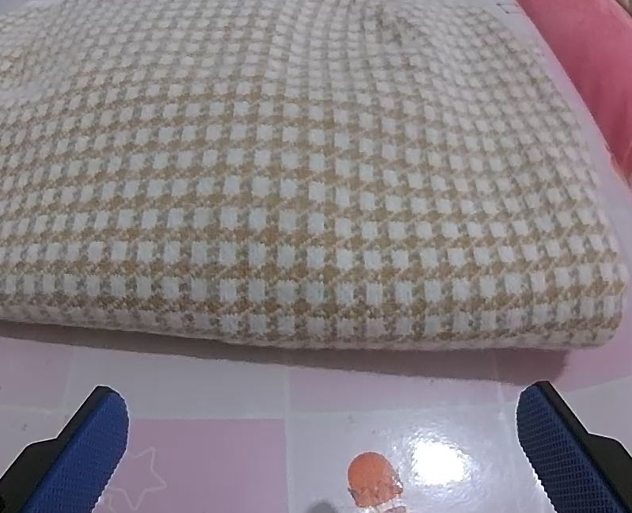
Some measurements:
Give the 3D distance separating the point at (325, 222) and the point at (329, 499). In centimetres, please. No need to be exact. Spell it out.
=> Eleven centimetres
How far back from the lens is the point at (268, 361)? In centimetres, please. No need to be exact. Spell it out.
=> Twenty centimetres
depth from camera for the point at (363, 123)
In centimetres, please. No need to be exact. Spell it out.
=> Twenty-two centimetres
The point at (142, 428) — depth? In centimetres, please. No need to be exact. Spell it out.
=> Eighteen centimetres
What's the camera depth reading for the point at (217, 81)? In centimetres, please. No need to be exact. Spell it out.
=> Twenty-two centimetres
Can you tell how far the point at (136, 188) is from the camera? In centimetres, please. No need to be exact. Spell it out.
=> Twenty centimetres
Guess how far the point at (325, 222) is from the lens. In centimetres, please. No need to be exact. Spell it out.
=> Nineteen centimetres
